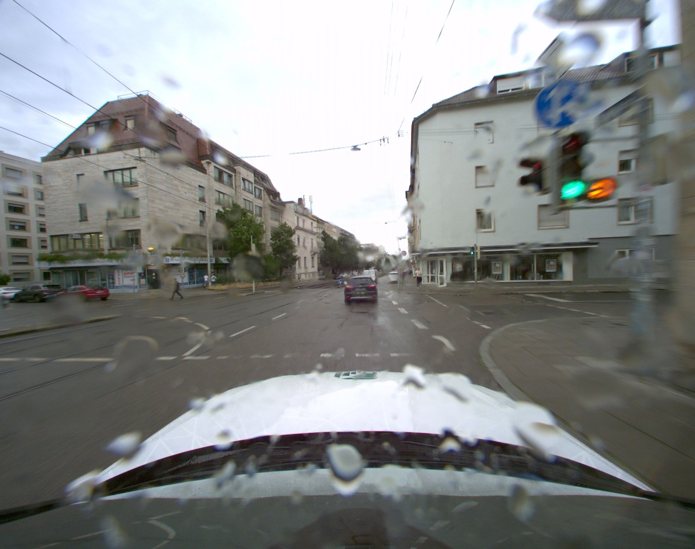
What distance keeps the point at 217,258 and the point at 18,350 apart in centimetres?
3110

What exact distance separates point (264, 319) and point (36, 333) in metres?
6.11

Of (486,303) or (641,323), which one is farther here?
(486,303)

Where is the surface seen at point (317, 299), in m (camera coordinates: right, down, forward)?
(-2.26, 1.68, 16.60)

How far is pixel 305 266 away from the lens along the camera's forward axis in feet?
187

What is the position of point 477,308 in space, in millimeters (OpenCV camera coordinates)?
(5008, 1424, 10428)

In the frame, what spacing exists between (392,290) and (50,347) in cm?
1826

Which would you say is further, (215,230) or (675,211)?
(215,230)

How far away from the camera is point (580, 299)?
1256 cm

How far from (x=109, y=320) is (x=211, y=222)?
92.8 feet

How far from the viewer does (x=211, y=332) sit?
7.39 meters

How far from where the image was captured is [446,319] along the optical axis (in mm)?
8409

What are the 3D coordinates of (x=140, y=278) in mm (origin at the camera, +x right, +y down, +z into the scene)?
(-22327, 579, 27410)

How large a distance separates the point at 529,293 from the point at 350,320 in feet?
42.4

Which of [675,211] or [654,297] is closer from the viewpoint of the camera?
[675,211]

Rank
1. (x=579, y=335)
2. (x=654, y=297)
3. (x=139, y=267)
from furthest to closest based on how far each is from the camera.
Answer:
(x=139, y=267) > (x=579, y=335) > (x=654, y=297)

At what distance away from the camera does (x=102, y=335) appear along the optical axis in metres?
7.19

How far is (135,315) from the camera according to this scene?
10.5m

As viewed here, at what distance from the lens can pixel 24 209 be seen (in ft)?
142

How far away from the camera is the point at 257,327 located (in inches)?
314

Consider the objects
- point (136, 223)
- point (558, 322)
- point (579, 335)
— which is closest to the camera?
point (579, 335)

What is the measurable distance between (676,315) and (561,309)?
785cm

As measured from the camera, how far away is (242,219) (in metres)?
33.1
